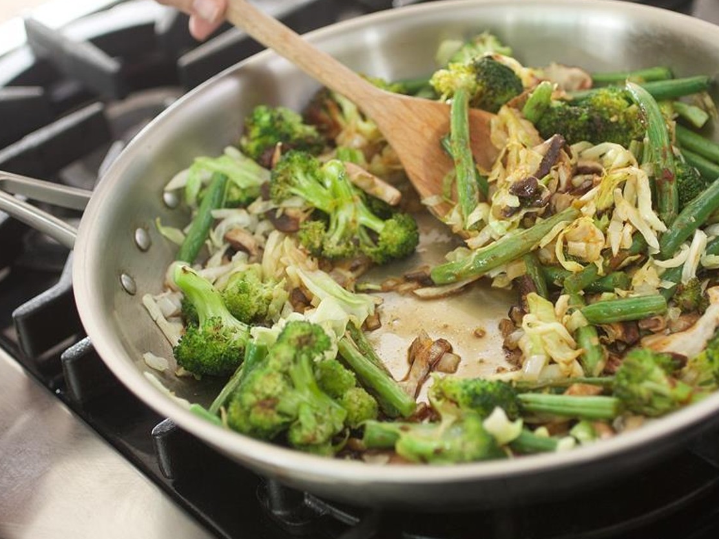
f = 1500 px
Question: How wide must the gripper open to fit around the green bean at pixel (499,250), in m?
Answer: 0.01 meters

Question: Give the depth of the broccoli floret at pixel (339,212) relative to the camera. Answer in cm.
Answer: 60 centimeters

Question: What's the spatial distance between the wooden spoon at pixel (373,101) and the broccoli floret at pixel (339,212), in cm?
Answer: 5 centimeters

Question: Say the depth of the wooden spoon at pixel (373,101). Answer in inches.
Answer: 24 inches

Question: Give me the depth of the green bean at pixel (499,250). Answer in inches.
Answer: 22 inches

